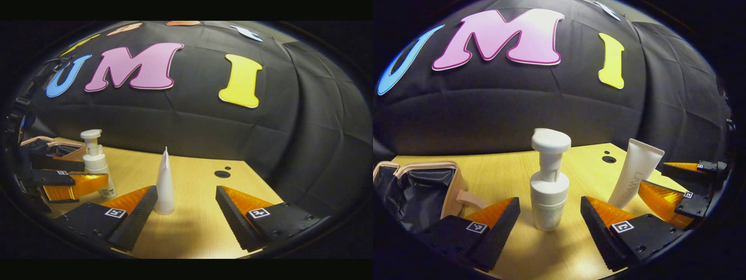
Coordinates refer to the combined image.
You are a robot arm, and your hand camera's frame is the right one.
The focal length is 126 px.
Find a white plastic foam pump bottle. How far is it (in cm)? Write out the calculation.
Pixel: (549, 183)
Endpoints: (530, 179), (569, 181)
Size in the image = sqrt((569 - 530)^2 + (181 - 179)^2) = 39 px
True size: about 4.1 cm
Depth = focal length * true size / size in the image = 126 * 4.1 / 39 = 13.2 cm
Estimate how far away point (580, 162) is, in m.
0.425
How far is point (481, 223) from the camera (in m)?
0.069
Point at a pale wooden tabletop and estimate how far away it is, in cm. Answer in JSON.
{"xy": [503, 171], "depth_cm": 34.4}
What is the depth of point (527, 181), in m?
0.318
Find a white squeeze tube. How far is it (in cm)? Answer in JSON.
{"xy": [635, 175], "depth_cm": 16.0}
